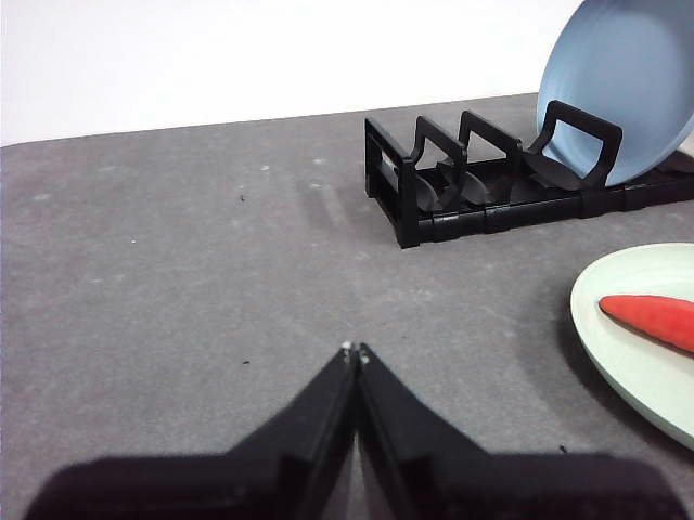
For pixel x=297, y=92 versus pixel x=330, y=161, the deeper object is pixel x=297, y=92.
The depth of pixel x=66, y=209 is 502 millimetres.
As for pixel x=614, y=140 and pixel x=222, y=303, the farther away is pixel x=614, y=140.
